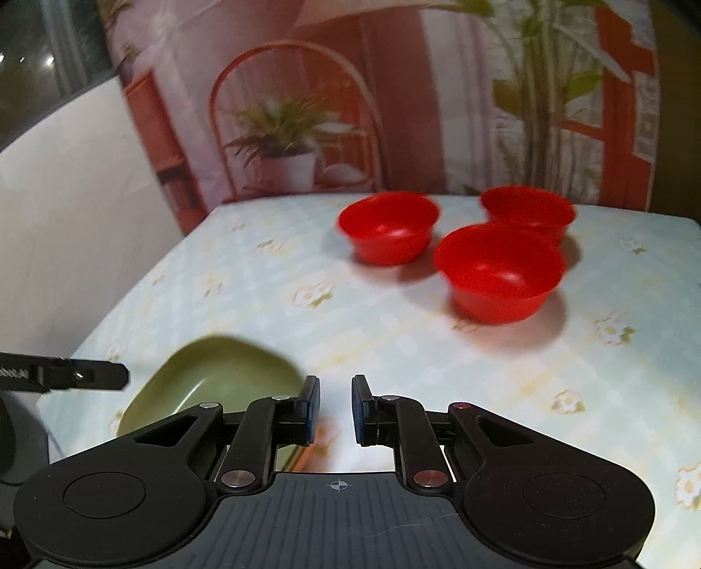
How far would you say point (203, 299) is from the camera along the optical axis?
0.41 m

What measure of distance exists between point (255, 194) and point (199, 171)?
195mm

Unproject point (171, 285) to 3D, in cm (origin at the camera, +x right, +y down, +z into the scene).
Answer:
(-26.3, -3.2, 46.9)

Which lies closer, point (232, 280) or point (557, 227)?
point (557, 227)

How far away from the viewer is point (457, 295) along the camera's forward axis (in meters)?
0.26

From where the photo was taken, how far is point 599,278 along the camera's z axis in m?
0.27

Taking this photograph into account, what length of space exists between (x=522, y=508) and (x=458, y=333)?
243 mm

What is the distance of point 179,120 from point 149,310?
0.56 m

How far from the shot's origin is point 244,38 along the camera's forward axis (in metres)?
0.47

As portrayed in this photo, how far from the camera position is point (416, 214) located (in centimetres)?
38.1

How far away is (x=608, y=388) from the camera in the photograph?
0.19 m

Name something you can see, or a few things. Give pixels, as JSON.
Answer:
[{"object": "green plate", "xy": [210, 377]}]

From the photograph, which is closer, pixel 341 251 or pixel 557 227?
pixel 557 227

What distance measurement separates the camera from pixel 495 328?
0.877ft

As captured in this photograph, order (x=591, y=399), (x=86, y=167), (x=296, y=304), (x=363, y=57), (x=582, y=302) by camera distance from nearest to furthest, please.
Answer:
(x=591, y=399), (x=582, y=302), (x=296, y=304), (x=363, y=57), (x=86, y=167)

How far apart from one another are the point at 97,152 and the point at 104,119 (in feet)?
0.36

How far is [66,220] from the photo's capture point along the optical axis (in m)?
0.73

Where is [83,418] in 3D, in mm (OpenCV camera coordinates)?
(-305, 135, 286)
